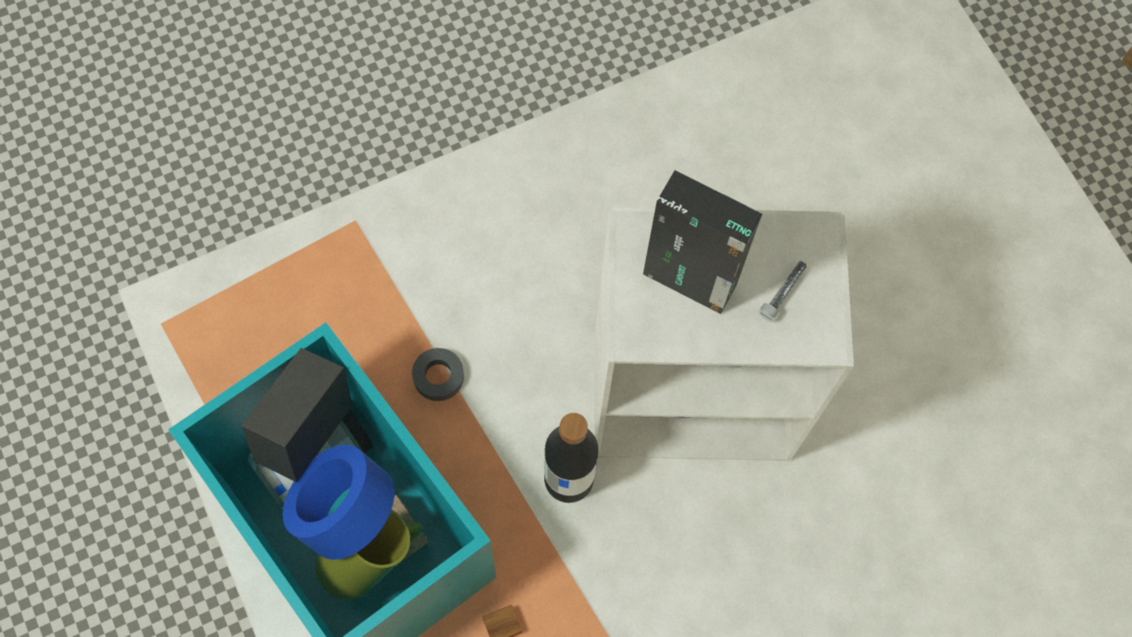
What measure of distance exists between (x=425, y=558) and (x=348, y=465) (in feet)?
0.71

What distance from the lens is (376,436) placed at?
171.9 cm

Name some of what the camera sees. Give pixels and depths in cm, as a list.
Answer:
- block [297, 415]: 147.1 cm
- mug [364, 574]: 150.6 cm

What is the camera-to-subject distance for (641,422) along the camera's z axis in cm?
173.2

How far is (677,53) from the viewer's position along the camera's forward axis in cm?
262.5

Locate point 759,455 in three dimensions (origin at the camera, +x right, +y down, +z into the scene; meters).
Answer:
(0.235, 0.166, 1.720)

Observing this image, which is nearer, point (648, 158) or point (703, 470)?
point (703, 470)

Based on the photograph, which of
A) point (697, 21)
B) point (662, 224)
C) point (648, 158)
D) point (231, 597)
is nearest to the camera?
point (662, 224)

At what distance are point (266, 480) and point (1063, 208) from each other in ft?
3.50

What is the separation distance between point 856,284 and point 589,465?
1.528 ft

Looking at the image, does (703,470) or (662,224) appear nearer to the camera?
(662,224)

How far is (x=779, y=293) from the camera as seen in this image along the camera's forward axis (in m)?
1.39

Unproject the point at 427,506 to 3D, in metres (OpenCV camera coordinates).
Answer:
(-0.165, 0.224, 1.691)

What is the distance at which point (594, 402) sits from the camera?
5.704ft

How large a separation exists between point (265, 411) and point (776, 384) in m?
0.55

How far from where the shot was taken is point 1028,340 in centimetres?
178.4

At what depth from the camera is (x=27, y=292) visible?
2.44 m

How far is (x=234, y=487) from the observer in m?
1.69
